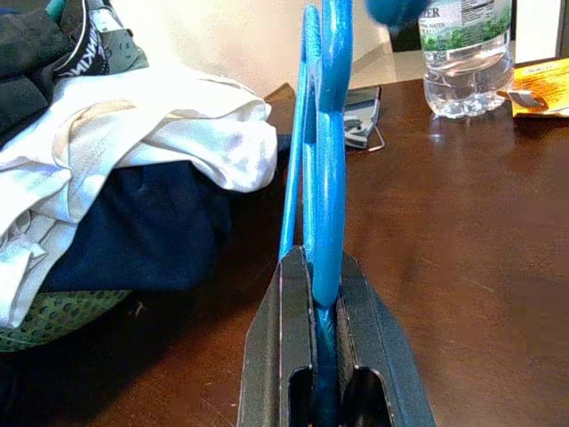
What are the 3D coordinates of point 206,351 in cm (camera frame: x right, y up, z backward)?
(-5.7, -10.0, -25.2)

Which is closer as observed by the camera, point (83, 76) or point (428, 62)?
point (83, 76)

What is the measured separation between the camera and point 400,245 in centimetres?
27.2

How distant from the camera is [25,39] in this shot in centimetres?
21.5

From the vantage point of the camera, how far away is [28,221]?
8.44 inches

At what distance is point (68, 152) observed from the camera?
0.21 meters

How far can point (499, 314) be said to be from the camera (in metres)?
0.21

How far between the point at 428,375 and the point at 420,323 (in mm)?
32

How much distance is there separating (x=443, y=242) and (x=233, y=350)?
6.59 inches

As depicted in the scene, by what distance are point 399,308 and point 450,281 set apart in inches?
1.50

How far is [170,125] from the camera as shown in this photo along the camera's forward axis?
9.12 inches

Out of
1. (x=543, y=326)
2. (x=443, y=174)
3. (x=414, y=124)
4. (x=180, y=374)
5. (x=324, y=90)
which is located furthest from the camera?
(x=414, y=124)

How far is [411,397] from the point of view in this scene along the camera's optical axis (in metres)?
0.06

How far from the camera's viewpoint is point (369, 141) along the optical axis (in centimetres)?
41.4

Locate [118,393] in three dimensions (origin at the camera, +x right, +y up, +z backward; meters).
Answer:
(-0.117, -0.127, -0.246)

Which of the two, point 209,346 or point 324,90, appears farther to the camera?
point 209,346

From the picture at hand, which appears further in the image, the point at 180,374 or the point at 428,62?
the point at 428,62

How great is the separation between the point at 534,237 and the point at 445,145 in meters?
0.15

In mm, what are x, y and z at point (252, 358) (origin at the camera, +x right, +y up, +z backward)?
(-7, -28, -69)

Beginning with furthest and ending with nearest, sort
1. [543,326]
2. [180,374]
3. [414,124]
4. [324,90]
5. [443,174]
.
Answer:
[414,124] > [443,174] > [180,374] > [543,326] > [324,90]

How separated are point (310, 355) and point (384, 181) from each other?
11.62 inches

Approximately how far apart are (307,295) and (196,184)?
18.5cm

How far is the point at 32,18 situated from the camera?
21.9 cm
